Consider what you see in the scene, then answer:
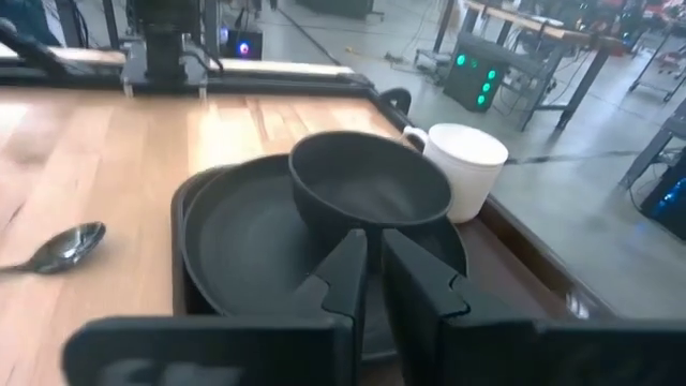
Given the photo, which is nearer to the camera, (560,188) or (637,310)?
(637,310)

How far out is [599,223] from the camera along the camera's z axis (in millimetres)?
2142

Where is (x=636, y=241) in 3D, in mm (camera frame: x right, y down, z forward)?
(1748, 299, 2044)

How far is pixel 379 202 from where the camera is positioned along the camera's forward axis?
37.6 centimetres

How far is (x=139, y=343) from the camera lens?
0.118 ft

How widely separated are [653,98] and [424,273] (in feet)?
19.870

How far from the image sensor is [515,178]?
2428mm

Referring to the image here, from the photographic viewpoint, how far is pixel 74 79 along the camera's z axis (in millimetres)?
508

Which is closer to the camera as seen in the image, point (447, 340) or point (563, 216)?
point (447, 340)

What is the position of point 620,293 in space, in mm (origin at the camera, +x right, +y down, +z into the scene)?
(1337, 490, 1655)

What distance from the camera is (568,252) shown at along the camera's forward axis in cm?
185.5

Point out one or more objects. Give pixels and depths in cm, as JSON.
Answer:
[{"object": "plate", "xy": [237, 247], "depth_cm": 31.8}]

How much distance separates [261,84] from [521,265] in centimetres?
49.2

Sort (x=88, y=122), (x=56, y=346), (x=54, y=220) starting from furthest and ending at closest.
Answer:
(x=88, y=122), (x=54, y=220), (x=56, y=346)

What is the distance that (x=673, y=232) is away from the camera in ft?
7.205

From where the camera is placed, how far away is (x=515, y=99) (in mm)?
3486

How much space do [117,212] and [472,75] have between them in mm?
3440

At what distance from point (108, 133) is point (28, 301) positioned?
25.5 centimetres
